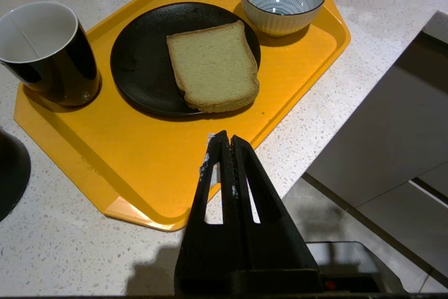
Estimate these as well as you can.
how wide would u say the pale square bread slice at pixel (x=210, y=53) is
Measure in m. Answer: Somewhere near 0.10 m.
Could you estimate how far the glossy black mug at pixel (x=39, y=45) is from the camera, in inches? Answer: It's about 13 in away.
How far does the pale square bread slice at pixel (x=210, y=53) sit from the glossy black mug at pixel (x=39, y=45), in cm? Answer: Somewhere around 21 cm.
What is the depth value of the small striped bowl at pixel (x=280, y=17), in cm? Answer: About 34 cm from the camera.
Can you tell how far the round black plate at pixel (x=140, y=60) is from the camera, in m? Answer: It's 0.37 m away.
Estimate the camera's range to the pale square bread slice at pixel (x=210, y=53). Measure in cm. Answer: 36 cm.
